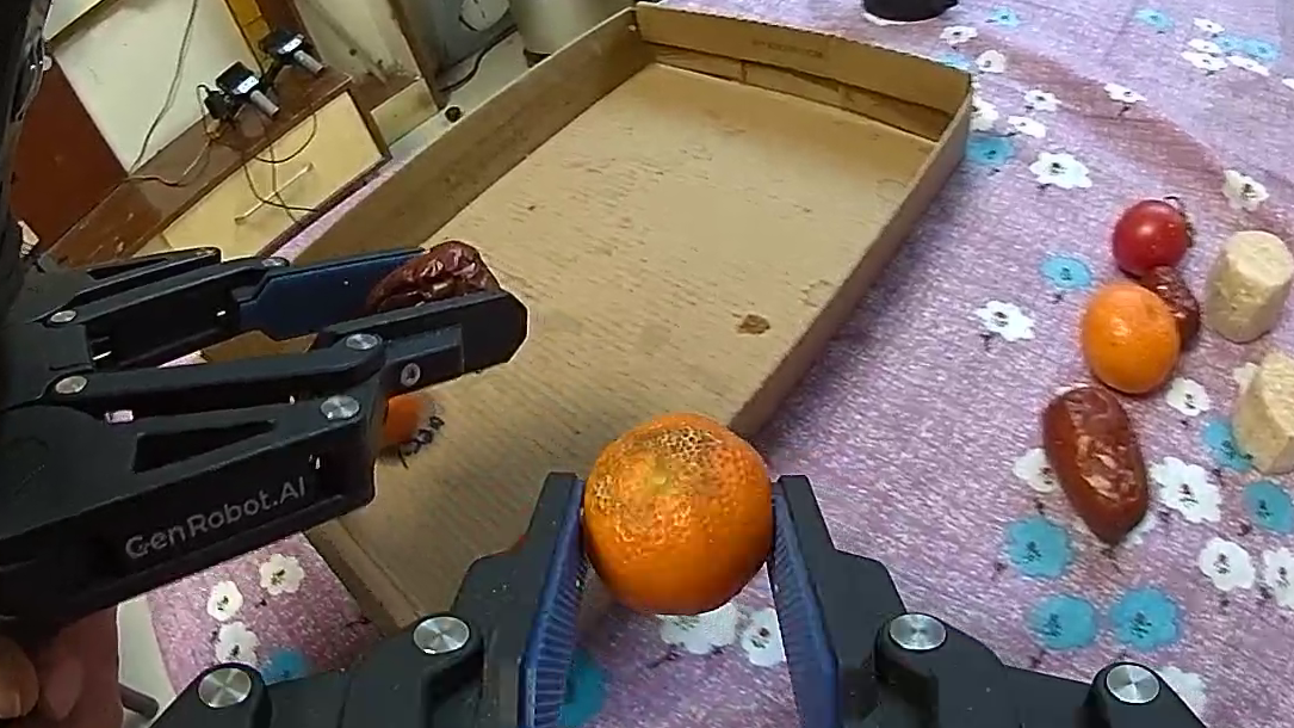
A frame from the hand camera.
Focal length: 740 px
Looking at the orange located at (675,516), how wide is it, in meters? around 0.03 m
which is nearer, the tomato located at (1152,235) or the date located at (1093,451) the date
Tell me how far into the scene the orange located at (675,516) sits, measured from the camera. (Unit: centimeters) around 10 cm
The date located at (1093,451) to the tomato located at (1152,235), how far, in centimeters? around 10 cm
